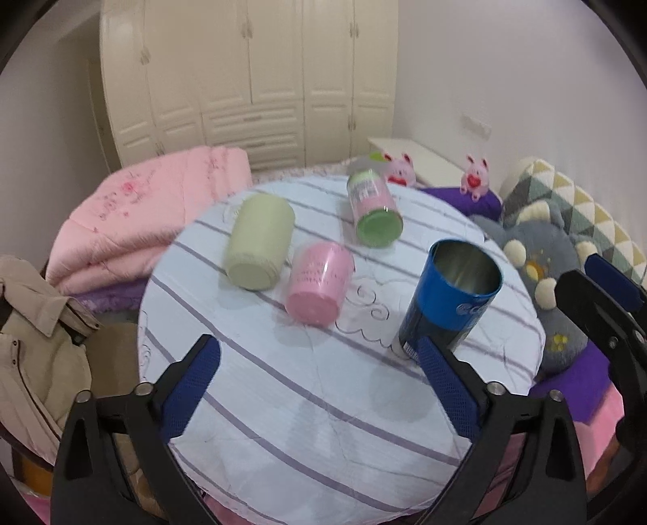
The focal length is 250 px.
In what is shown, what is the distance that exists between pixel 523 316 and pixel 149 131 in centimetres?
228.2

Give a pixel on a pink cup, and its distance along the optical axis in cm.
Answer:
(318,289), 22.5 cm

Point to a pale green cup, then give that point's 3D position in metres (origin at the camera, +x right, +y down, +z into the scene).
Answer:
[259,244], at (-0.064, -0.023, 0.265)

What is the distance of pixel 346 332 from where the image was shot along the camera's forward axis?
248 mm

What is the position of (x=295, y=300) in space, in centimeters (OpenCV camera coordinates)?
(-2.1, 3.3, 23.3)

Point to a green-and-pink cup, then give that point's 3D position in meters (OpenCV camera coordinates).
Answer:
(373, 208), at (0.073, -0.075, 0.312)

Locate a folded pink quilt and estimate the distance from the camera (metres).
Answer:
[137, 218], 0.695 metres

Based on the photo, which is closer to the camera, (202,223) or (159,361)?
(159,361)

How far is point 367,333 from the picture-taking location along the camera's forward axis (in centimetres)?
24.6

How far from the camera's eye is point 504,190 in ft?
2.589

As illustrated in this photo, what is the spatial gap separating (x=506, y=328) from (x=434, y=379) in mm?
235

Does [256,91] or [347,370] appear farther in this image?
[256,91]

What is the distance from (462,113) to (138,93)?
2277 mm

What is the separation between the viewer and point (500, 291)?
277mm

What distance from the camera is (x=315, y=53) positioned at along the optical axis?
4.474 feet

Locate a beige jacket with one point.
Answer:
(36,347)

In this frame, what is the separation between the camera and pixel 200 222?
39.5cm

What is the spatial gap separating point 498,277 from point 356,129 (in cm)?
209.8

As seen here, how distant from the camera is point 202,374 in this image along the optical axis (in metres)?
0.090

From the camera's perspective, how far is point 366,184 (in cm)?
35.7

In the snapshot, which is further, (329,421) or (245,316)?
(245,316)

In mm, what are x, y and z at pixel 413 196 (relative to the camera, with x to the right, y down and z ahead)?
(190, -140, 459)
